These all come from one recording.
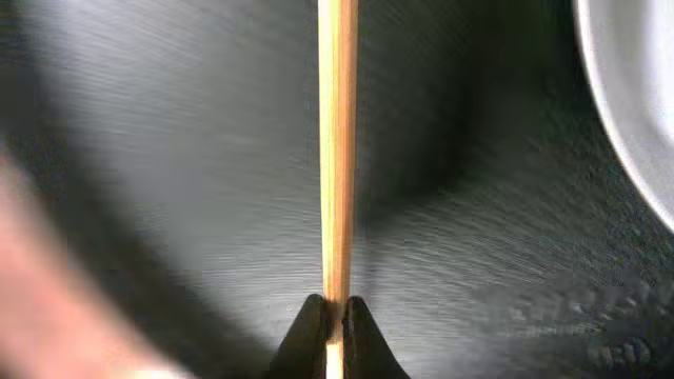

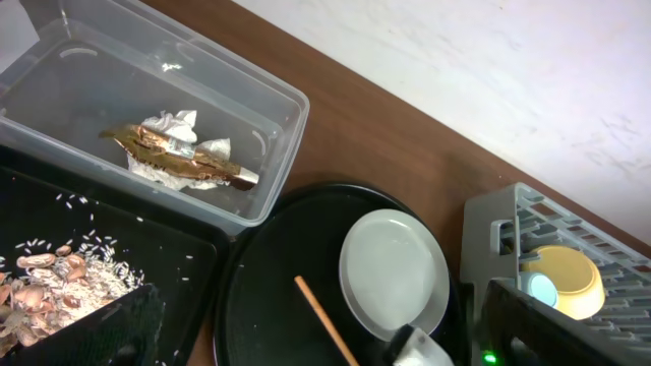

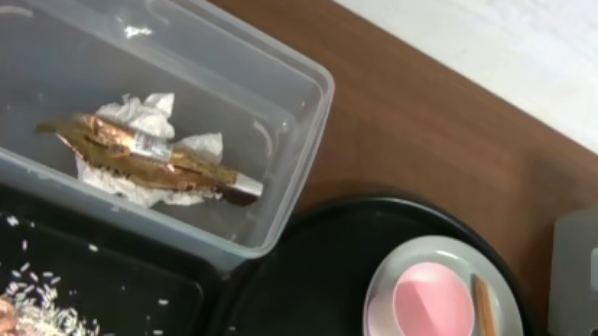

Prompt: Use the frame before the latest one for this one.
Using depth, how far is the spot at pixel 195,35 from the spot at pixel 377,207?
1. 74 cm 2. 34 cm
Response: 2. 34 cm

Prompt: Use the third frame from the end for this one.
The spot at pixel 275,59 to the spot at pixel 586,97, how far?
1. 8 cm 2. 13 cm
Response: 1. 8 cm

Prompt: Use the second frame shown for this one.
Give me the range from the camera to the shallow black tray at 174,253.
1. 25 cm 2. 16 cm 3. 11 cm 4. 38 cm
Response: 4. 38 cm

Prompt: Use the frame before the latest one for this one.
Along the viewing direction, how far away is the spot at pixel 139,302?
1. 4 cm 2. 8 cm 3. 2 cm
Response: 2. 8 cm

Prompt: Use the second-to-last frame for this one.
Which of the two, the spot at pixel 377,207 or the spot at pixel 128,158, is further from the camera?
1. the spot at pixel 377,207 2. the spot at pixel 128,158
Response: 1. the spot at pixel 377,207

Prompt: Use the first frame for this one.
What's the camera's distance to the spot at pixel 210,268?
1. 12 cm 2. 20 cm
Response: 1. 12 cm

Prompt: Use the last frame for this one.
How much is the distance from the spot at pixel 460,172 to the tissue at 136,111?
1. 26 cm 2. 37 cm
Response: 2. 37 cm

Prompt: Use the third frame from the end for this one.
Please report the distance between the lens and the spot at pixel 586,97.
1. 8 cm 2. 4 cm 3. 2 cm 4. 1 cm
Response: 1. 8 cm

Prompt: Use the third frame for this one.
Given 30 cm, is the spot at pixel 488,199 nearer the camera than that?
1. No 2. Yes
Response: 1. No

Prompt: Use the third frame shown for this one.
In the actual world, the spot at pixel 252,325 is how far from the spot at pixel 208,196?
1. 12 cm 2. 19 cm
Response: 1. 12 cm

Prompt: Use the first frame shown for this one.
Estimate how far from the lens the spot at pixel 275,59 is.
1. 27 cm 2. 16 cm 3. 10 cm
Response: 3. 10 cm

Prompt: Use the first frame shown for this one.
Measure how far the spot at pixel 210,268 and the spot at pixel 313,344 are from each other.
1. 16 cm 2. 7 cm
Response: 2. 7 cm

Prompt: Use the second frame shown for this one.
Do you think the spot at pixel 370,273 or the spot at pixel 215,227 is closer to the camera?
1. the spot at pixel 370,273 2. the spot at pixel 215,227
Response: 2. the spot at pixel 215,227

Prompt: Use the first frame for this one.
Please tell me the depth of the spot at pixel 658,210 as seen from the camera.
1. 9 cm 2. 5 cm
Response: 1. 9 cm

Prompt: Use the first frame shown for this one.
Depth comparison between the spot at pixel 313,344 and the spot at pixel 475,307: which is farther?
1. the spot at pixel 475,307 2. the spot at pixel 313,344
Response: 1. the spot at pixel 475,307

